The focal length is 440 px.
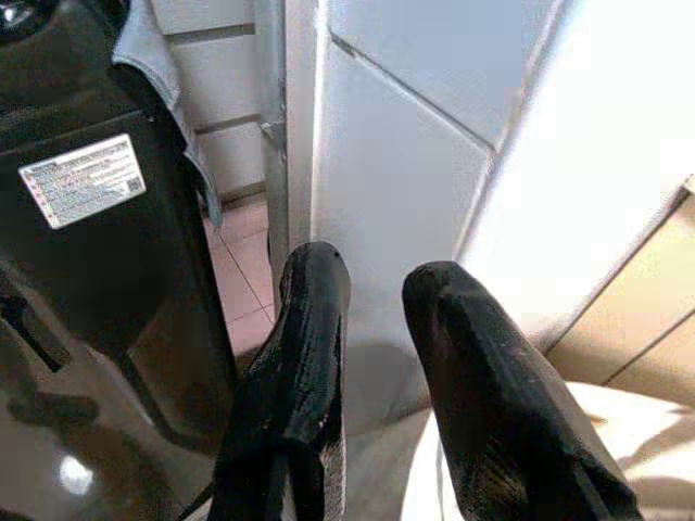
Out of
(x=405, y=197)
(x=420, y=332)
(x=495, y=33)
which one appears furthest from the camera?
(x=405, y=197)

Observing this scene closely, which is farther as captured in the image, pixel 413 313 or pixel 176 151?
pixel 176 151

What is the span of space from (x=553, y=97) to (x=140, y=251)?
308mm

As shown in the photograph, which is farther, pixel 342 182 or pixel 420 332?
pixel 342 182

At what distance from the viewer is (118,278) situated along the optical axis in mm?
351

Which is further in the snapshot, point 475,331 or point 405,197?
point 405,197

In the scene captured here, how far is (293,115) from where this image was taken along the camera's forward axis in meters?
0.33

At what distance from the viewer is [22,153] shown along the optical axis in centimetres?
25.9

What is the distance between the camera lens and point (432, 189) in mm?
241

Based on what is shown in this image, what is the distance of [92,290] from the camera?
0.34 meters

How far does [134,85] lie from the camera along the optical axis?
279mm

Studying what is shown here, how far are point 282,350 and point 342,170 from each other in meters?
0.26

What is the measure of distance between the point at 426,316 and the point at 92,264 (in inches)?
12.49

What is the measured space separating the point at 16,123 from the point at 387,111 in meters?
0.21

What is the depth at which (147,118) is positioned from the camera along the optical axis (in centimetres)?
29.3

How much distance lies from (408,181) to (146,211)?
202 mm

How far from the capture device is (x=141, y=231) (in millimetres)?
338

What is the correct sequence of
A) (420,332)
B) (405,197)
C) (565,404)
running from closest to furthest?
(565,404), (420,332), (405,197)

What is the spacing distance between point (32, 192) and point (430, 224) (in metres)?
0.24

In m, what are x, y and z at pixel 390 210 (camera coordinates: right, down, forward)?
(0.027, -0.029, 0.283)

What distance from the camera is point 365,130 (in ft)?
0.90

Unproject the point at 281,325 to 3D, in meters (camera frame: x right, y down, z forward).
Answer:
(-0.011, 0.011, 0.072)

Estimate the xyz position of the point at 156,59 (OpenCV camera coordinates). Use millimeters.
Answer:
(-123, -127, 283)
